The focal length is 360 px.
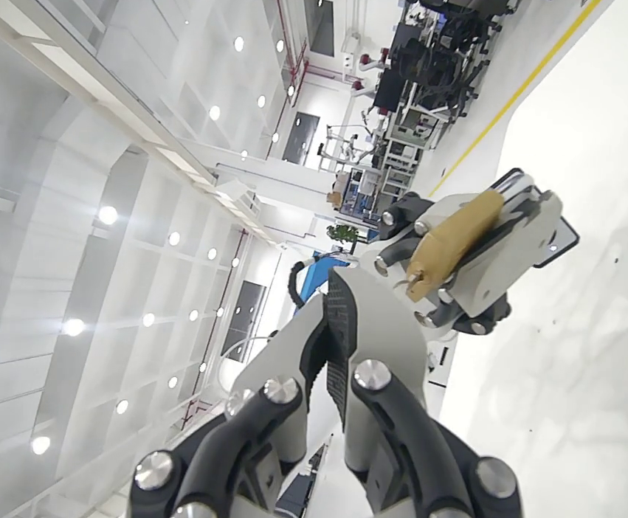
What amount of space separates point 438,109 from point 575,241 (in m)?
5.365

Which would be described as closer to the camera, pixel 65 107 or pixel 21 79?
pixel 21 79

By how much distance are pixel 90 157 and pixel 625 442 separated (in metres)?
4.594

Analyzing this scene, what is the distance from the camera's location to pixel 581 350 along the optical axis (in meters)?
0.268

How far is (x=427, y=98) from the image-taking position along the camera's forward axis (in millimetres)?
4889

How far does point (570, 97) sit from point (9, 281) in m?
4.266

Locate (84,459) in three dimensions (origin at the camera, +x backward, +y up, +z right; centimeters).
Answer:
(-470.6, -288.6, -332.6)

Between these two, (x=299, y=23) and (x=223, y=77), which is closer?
(x=223, y=77)

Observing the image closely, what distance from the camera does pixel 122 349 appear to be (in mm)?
5049

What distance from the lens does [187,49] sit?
465.8 cm

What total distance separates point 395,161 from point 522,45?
3.433m

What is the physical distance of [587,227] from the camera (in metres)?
0.308

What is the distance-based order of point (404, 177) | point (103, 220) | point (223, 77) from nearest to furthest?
point (103, 220) < point (223, 77) < point (404, 177)

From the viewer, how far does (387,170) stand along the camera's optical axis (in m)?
6.517

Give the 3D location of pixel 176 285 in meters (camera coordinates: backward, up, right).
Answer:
(-6.003, -0.416, -2.309)

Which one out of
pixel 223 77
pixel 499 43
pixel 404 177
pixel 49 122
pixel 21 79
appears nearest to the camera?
pixel 21 79

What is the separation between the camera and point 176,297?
608.2 cm

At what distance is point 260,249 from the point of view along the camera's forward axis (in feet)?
23.455

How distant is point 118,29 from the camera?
3726 millimetres

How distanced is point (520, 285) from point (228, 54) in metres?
6.232

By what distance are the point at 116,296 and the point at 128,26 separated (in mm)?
3212

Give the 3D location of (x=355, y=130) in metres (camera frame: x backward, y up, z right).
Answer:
(-6.803, 2.419, 0.837)

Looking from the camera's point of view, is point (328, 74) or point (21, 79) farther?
point (328, 74)
